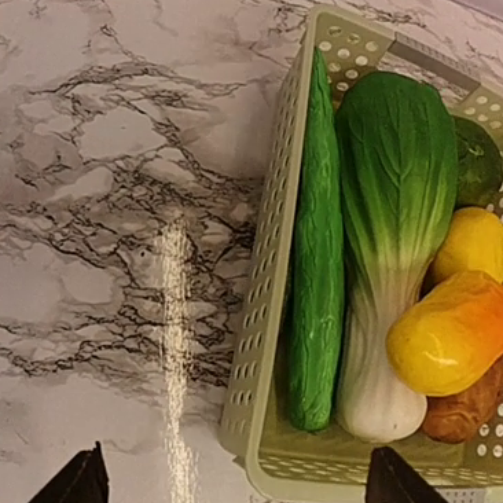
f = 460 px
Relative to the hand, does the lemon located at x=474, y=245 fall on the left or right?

Going by the photo, right.

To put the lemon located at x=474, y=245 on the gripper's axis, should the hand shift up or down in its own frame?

Shift down.

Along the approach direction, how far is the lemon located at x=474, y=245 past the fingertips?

Approx. 0.196 metres.

